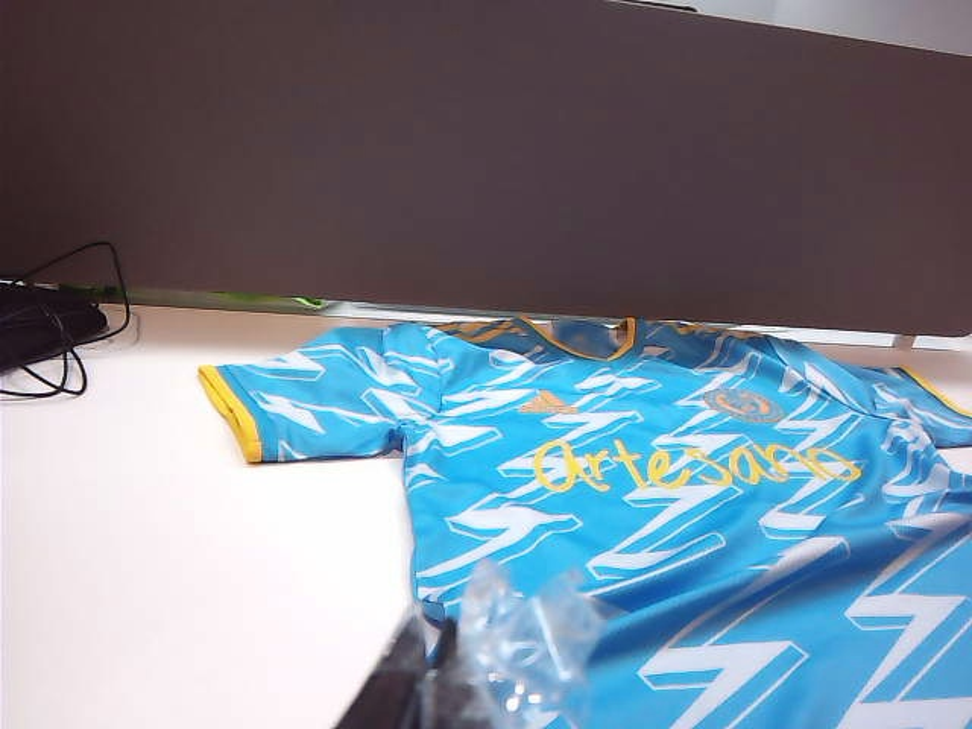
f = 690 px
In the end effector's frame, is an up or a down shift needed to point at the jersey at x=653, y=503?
It's down in the gripper's frame.
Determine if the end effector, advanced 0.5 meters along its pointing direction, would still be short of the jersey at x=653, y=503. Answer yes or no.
No
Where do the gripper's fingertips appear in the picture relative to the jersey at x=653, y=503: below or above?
The gripper's fingertips appear below the jersey at x=653, y=503 in the picture.
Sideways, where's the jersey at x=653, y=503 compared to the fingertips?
Estimate: 11.4 centimeters to the right.
